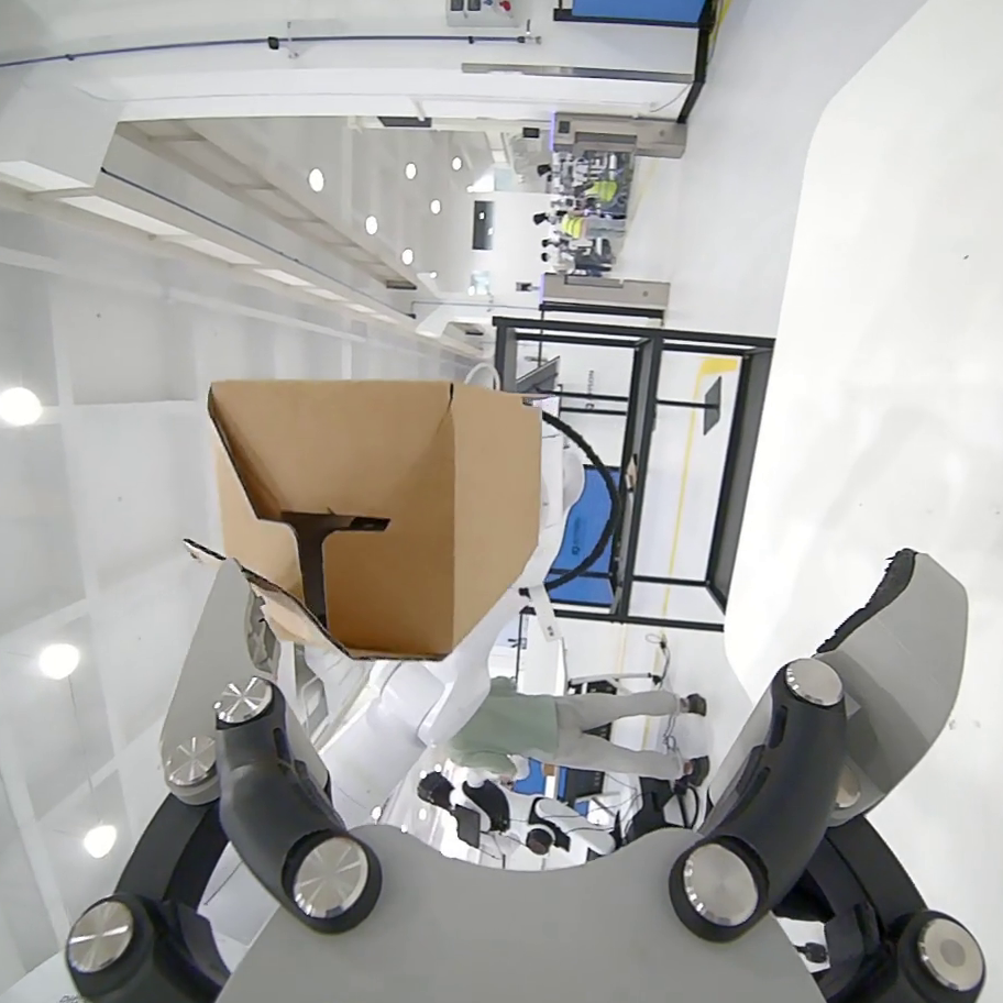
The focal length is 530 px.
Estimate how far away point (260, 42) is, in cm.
273.5
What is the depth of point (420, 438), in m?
0.153
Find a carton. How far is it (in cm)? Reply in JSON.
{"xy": [422, 503], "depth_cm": 15.9}
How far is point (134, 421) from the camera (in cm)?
357.7
